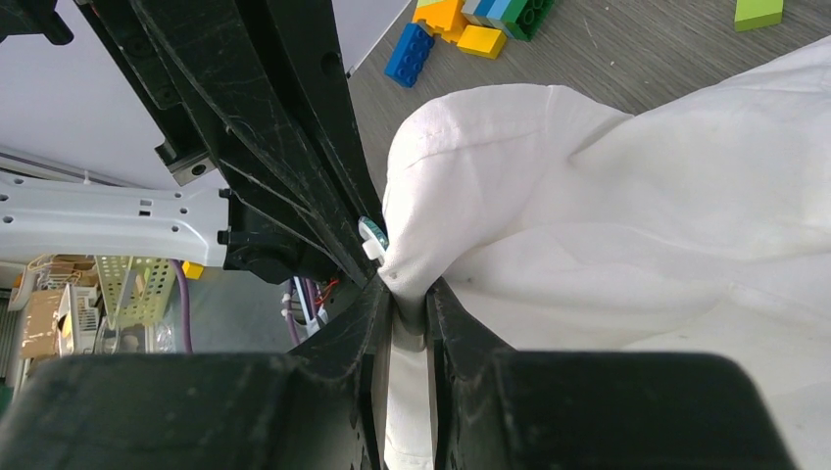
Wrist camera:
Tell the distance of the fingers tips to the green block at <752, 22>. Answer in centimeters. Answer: 31.1
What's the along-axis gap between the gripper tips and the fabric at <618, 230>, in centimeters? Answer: 7.0
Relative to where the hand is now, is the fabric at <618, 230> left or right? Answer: right
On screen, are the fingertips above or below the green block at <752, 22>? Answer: below
